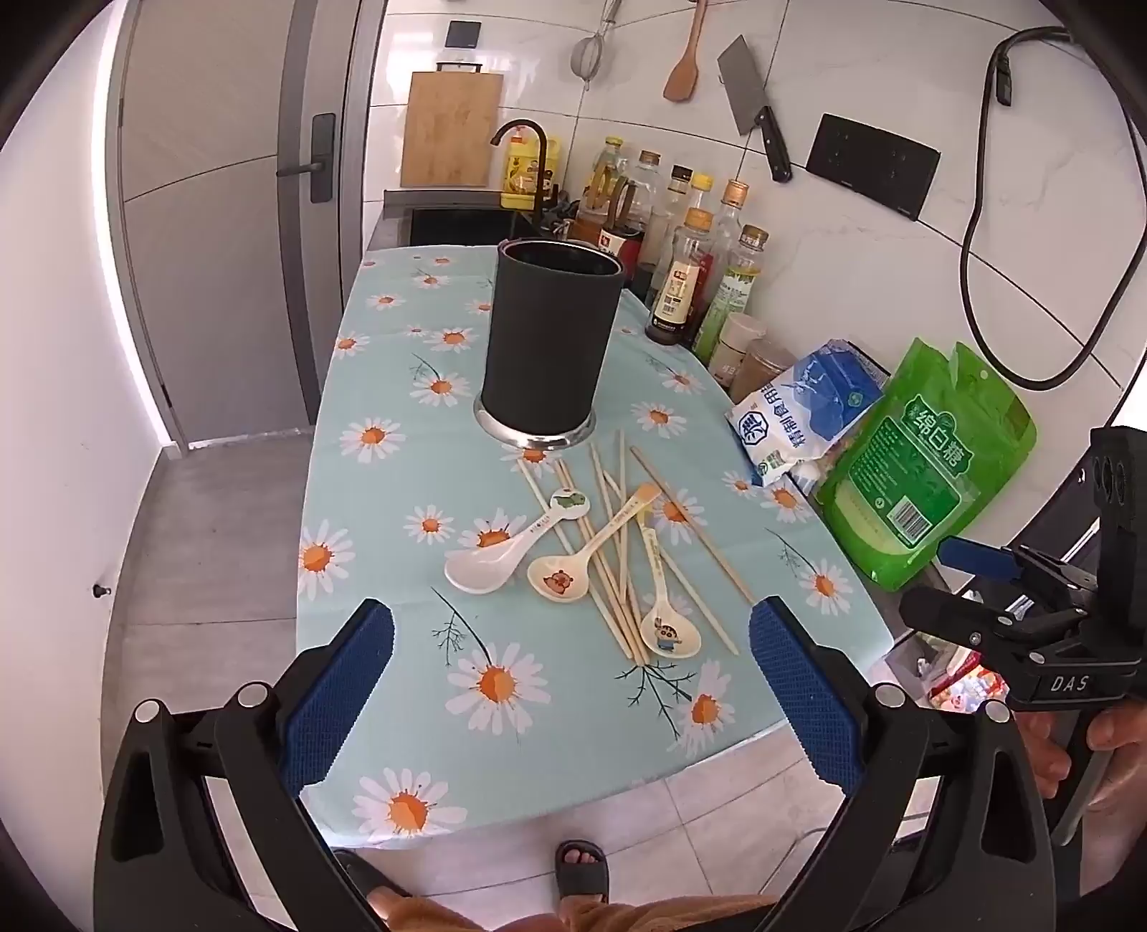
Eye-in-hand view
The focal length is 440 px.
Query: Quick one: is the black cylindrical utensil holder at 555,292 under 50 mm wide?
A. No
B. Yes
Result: A
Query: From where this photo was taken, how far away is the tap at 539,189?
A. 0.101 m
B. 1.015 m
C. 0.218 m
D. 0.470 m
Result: B
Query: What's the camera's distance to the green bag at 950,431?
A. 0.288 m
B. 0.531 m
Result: A
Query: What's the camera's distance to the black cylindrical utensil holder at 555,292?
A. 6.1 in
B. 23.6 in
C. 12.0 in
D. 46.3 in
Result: C
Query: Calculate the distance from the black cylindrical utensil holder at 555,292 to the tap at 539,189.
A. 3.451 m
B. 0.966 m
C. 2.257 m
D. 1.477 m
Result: B
